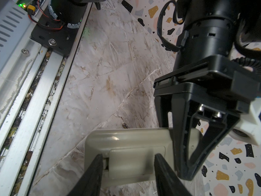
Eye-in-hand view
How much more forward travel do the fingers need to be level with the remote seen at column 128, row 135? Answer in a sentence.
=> Projected onto the approach axis, the distance from the fingertips to the remote seen at column 128, row 135 comes to 1.7 centimeters.
